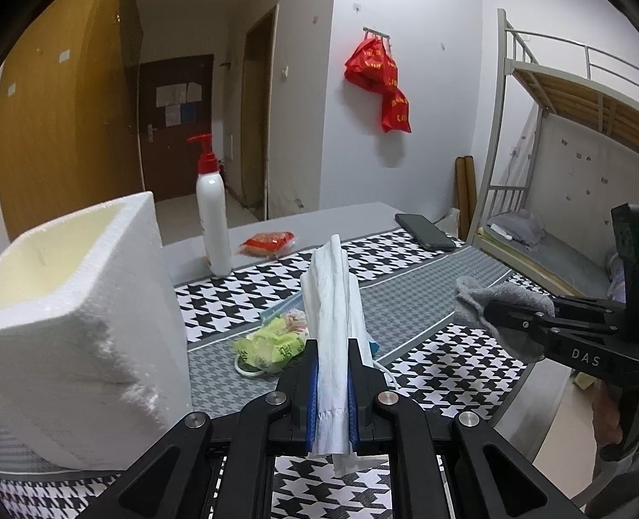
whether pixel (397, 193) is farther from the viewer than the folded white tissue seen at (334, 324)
yes
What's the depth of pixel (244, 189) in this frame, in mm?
Pixel (244, 189) sits about 2786 mm away.
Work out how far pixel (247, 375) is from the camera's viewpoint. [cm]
The depth is 22.2 cm.
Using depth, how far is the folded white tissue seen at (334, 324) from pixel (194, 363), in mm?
Roughly 197 mm.
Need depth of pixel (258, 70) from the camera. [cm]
Somewhere near 213.1 cm.
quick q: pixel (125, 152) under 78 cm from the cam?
no
